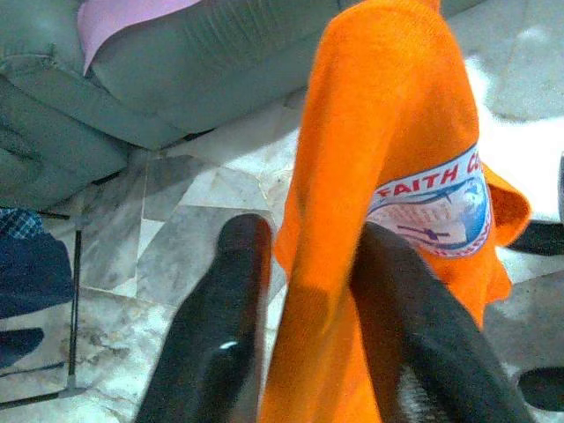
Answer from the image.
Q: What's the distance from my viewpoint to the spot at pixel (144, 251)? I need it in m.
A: Close to 1.061m.
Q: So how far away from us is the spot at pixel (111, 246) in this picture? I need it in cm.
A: Around 112.5cm.
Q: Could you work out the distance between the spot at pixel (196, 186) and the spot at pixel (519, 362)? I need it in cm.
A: Approximately 86.6cm.
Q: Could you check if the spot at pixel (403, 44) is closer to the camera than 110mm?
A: yes
